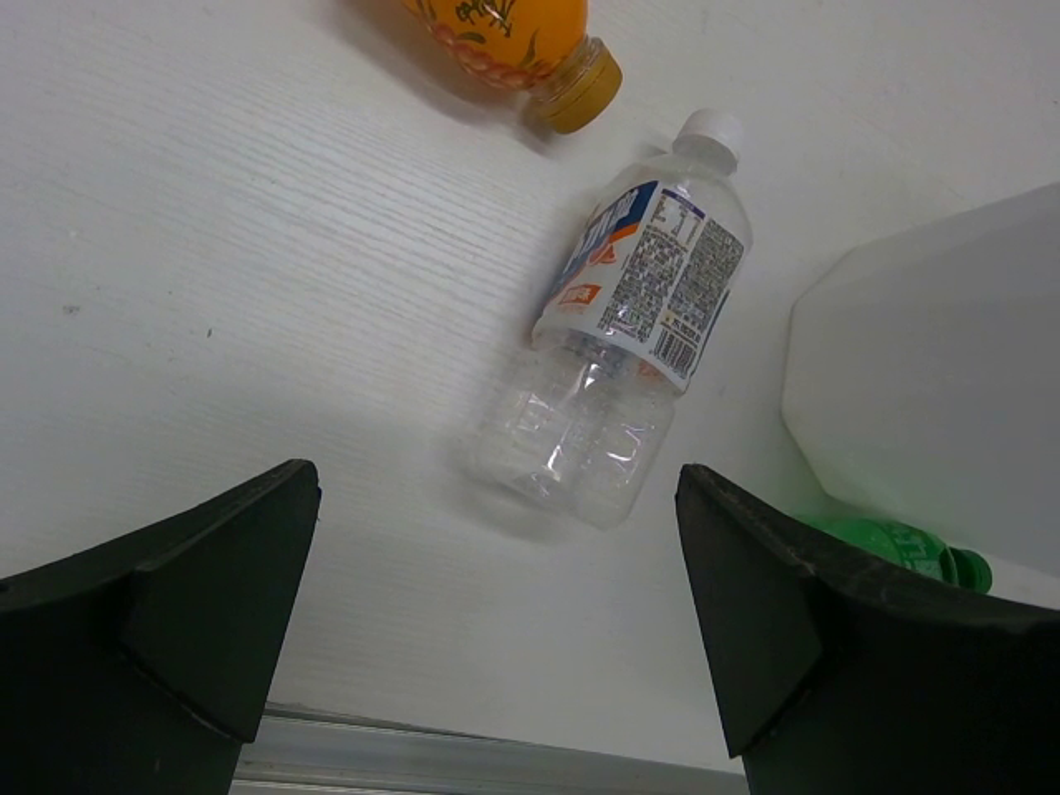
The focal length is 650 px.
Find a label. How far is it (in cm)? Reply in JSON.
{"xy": [641, 285], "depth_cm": 26.0}
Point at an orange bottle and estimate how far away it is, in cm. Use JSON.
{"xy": [520, 45], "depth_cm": 25.1}
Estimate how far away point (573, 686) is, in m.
0.328
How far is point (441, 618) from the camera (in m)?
0.302
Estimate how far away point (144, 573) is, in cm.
8.4
